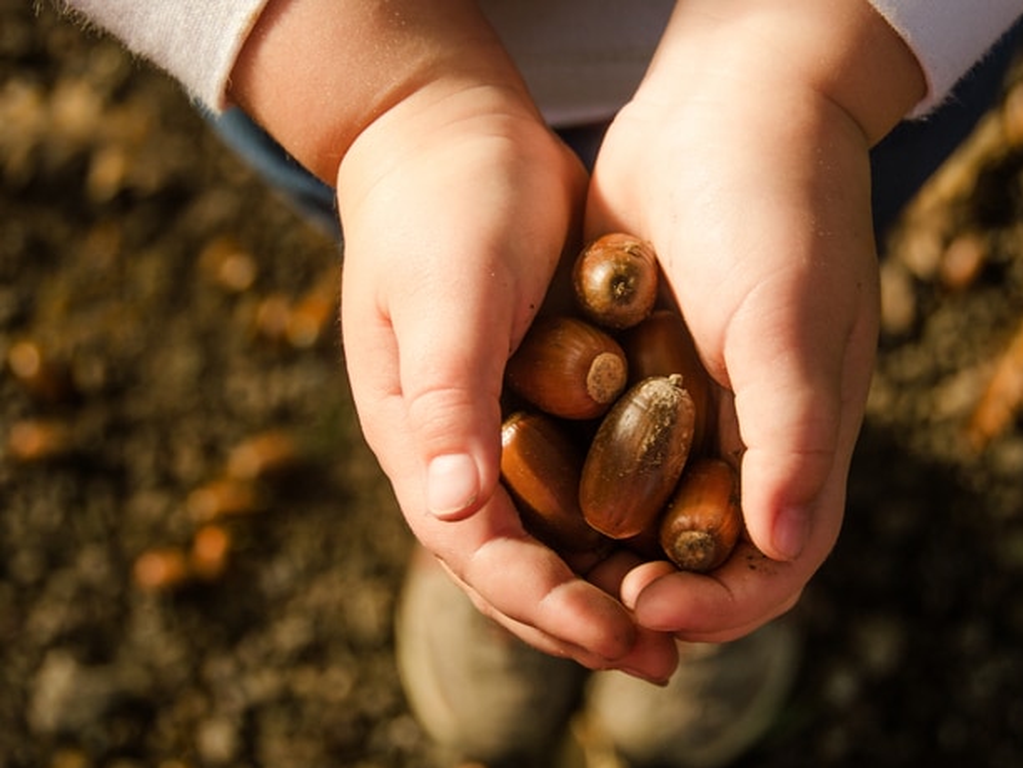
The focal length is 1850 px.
I'm curious how long the brown acorn at pixel 636,456 is.
1. 12 mm
2. 26 mm
Answer: 2.
Estimate the brown acorn at pixel 636,456's real width, not how big it looks in the image.
Answer: 14 mm
